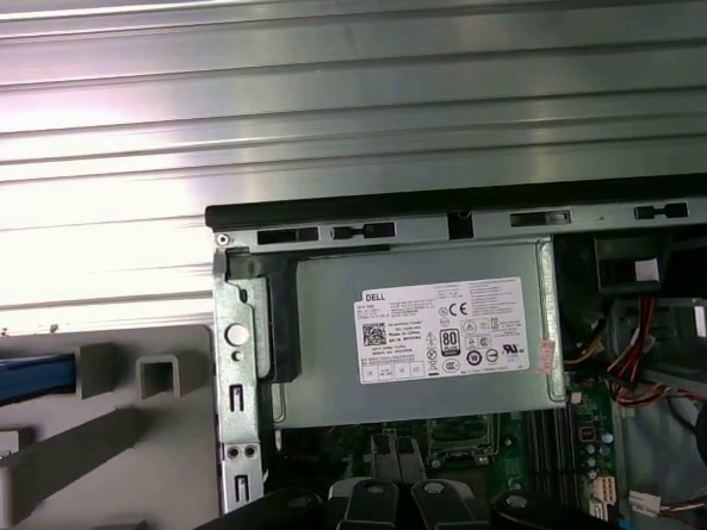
camera to the spot at pixel x=231, y=55 distance pls
Use cm. Reply in plain English. I'd estimate 39.0cm.
What distance separates the grey holder seen at x=126, y=385 from the camera? Use cm. Reply in plain English. Estimated at 36.7cm.
Is the blue strip seen at x=24, y=380 located more distant from the camera compared to the spot at pixel x=330, y=23? nope
Distance of the spot at pixel x=445, y=95 from the lens? Use cm. Reply in plain English. The depth is 38.5cm.
